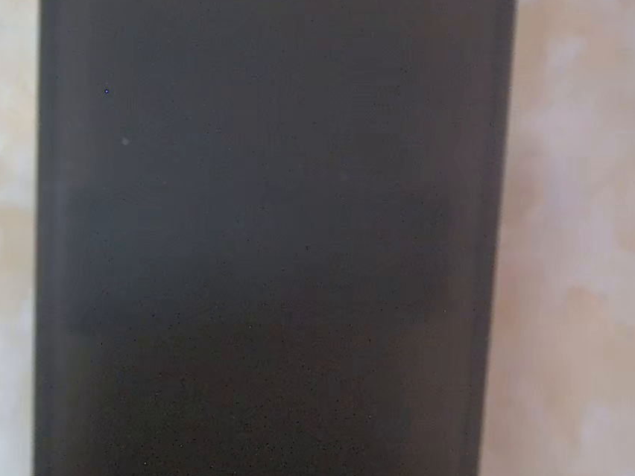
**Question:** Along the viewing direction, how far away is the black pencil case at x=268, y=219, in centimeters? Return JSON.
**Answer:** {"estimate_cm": 7.4}

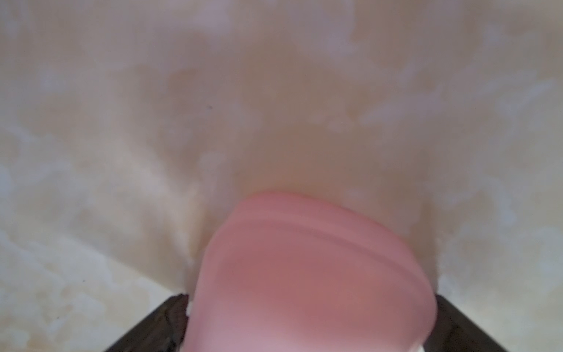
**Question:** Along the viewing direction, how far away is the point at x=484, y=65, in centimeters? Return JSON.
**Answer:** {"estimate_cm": 5.9}

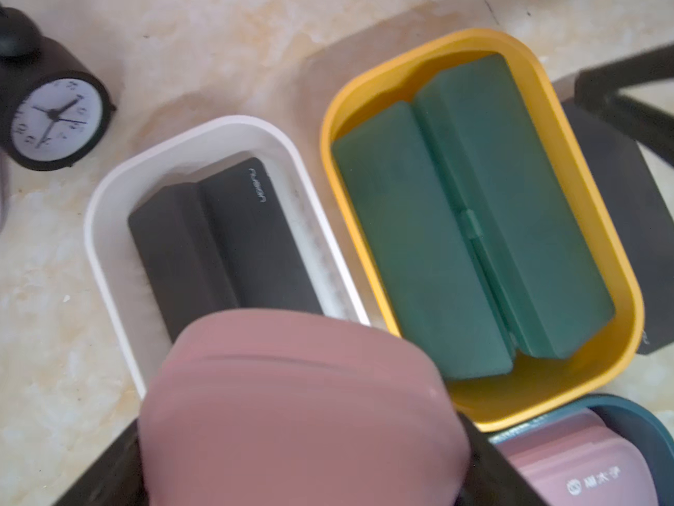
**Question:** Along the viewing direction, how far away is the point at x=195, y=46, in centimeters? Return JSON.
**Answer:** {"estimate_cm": 29.7}

